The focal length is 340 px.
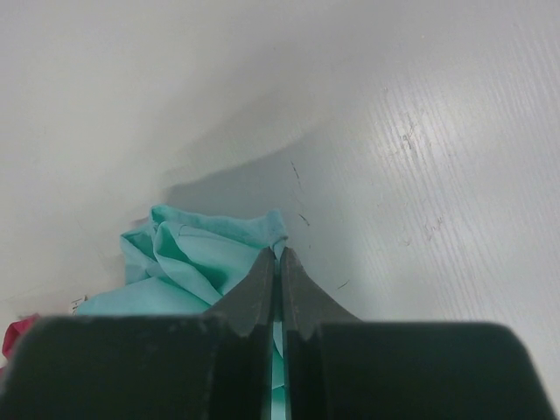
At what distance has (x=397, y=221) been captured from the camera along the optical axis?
0.880 feet

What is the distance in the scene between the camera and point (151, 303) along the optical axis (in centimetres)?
21.7

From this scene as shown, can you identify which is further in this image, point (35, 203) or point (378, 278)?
point (35, 203)

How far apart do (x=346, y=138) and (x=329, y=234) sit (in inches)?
3.14

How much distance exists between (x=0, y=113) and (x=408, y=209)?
0.373 metres

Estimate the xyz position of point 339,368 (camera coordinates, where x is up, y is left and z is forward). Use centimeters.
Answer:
(-1.4, -0.5, 3.1)

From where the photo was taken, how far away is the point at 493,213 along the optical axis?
251 millimetres

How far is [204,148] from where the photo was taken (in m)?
0.281

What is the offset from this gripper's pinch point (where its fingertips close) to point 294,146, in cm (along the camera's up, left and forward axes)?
(7.0, -1.2, 11.5)

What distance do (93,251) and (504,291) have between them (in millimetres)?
377

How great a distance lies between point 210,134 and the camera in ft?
0.905

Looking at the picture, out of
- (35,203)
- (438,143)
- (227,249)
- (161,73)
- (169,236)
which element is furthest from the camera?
(35,203)

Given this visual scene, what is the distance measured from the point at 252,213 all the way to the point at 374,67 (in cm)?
14.5

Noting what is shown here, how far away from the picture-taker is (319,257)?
0.293 meters

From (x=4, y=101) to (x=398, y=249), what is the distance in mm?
372

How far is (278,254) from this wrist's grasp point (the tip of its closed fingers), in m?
0.015

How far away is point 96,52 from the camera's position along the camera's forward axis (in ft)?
0.896

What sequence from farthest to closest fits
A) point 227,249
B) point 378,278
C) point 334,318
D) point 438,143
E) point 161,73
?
point 378,278, point 161,73, point 438,143, point 227,249, point 334,318

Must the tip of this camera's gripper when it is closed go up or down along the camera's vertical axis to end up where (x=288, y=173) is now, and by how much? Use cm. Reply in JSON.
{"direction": "up", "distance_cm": 5.0}

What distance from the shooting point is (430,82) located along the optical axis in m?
0.230

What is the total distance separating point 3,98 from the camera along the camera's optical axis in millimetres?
307

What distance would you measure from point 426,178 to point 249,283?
0.646ft

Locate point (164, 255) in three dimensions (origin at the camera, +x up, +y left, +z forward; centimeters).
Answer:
(-2.6, 7.4, 21.6)

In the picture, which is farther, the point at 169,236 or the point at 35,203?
the point at 35,203

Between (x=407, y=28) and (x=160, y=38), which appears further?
(x=160, y=38)

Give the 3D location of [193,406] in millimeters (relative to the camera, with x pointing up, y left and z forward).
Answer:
(-16, 7, 29)

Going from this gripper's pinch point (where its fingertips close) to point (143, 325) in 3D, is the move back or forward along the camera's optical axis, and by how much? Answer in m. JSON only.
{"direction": "back", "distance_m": 0.116}
